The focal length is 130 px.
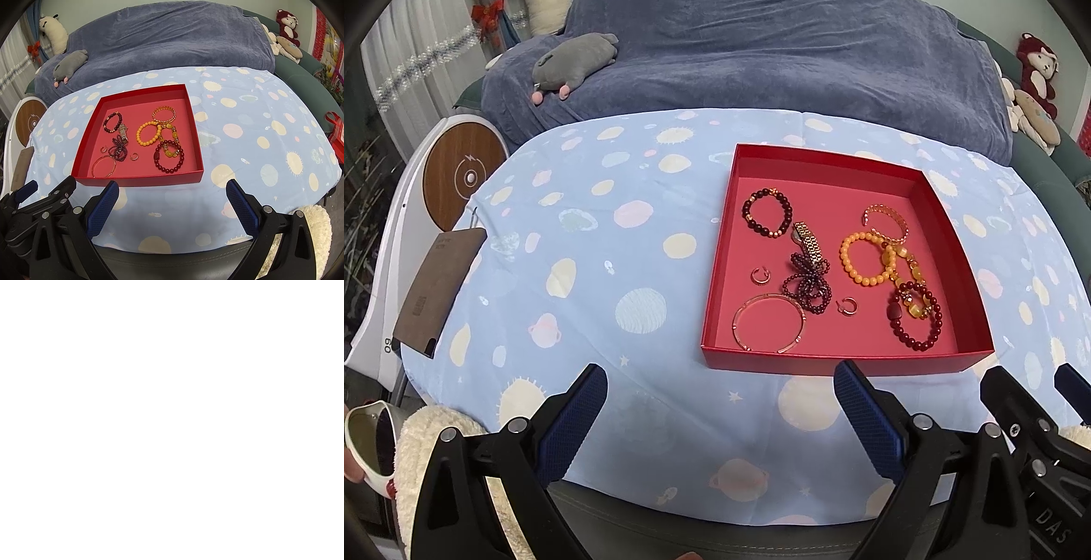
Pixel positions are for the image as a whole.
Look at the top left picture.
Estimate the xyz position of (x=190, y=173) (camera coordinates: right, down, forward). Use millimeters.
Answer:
(26, 41, 190)

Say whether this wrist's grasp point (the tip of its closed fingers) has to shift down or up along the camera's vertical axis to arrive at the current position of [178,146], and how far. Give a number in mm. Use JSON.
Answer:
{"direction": "up", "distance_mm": 34}

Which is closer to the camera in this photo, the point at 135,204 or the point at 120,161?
the point at 135,204

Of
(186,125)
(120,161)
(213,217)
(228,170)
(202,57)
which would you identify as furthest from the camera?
(202,57)

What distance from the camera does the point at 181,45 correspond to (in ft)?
2.76

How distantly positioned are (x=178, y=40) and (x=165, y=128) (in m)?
1.06

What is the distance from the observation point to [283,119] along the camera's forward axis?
288mm

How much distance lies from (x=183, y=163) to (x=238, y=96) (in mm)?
276

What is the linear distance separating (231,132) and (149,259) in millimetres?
295

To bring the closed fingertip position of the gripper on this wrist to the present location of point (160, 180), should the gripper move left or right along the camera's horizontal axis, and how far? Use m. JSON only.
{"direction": "left", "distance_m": 0.020}

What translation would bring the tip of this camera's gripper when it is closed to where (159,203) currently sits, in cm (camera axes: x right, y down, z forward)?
(-2.2, 6.0, 7.8)

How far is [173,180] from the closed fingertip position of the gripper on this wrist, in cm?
8.1

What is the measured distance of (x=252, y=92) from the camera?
366 millimetres

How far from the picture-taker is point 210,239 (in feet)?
0.54

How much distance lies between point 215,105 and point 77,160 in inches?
13.95

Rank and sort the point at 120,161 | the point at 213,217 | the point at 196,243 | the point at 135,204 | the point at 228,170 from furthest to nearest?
1. the point at 120,161
2. the point at 228,170
3. the point at 135,204
4. the point at 213,217
5. the point at 196,243

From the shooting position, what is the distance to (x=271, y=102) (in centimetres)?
33.3

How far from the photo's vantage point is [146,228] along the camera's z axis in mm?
183

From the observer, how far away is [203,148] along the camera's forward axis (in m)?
0.26

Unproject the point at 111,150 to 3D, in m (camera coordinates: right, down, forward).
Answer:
(-0.135, 0.011, 0.276)

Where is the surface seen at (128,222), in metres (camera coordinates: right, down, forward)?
(-0.075, 0.130, 0.188)

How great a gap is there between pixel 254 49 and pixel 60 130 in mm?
1449

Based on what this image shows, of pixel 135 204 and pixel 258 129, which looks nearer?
pixel 135 204

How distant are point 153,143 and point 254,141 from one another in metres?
0.22

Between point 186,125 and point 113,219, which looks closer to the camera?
point 113,219

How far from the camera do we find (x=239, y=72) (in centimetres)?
45.2

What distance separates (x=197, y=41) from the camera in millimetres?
879
